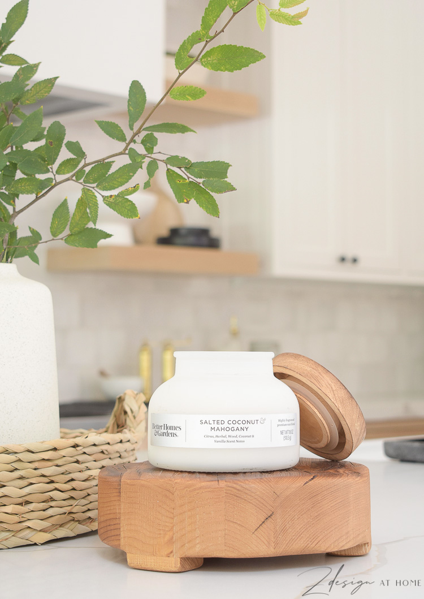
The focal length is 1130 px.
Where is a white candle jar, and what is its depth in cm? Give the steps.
Pixel: (223, 415)
Endpoints: (149, 415), (298, 415)
Apparent size = 298 - 149 = 149 px
Physical size ≈ 11.4 cm
Depth = focal length * physical size / apparent size = 1130 * 11.4 / 149 = 86.5 cm
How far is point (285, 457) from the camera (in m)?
0.872
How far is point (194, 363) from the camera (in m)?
0.868
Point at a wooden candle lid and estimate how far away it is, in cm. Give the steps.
Pixel: (321, 407)
Endpoints: (288, 353), (350, 453)
Apparent size = sqrt((350 - 288)^2 + (453 - 353)^2) = 118 px
Physical size ≈ 9.3 cm
Depth = focal length * physical size / apparent size = 1130 * 9.3 / 118 = 89.1 cm
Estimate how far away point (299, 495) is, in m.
0.849
